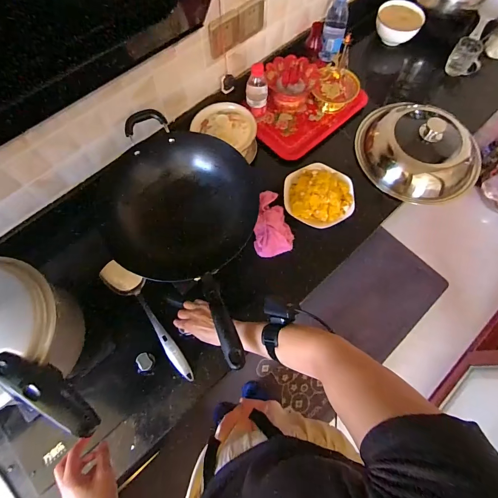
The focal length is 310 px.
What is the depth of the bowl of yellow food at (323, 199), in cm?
86.0
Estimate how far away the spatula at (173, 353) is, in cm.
74.5
